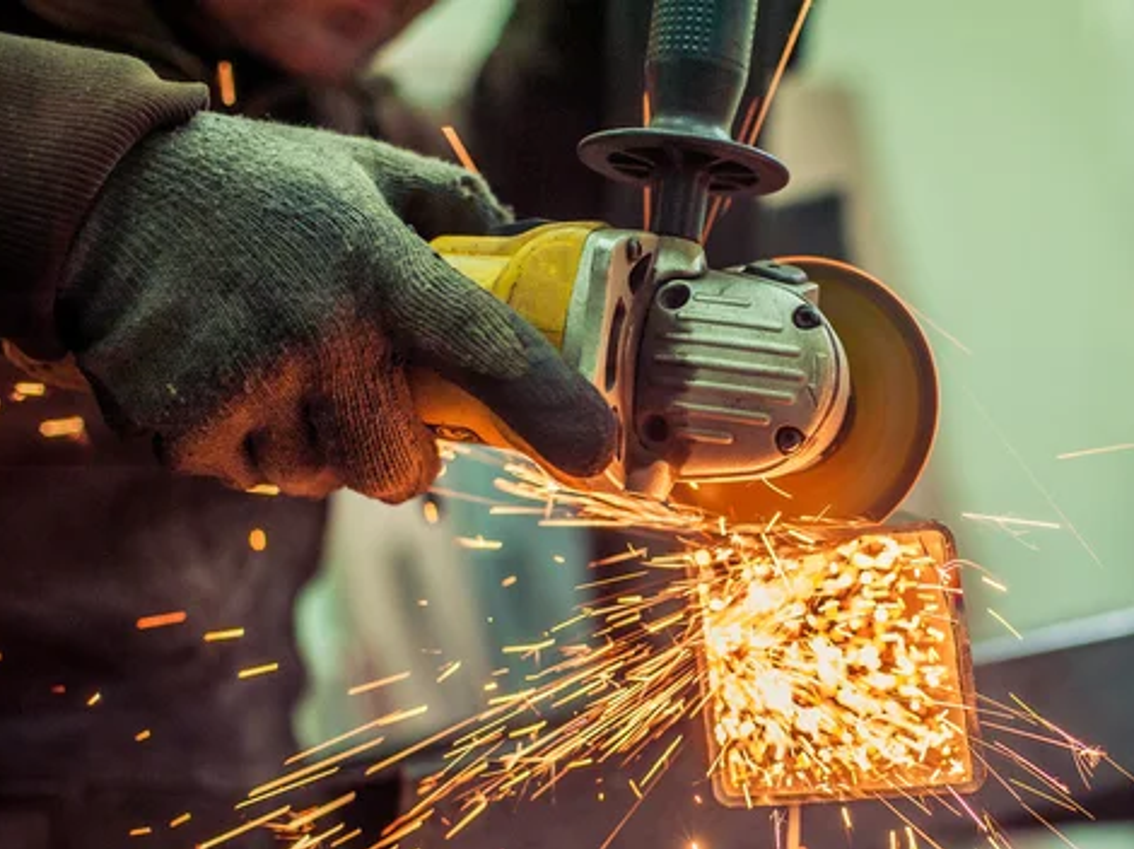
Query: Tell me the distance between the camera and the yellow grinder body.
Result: The depth of the yellow grinder body is 0.58 meters.
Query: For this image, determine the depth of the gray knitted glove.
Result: The camera sees the gray knitted glove at a depth of 0.54 meters.
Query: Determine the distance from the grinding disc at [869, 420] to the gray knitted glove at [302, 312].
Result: The direct distance between the grinding disc at [869, 420] and the gray knitted glove at [302, 312] works out to 0.20 meters.
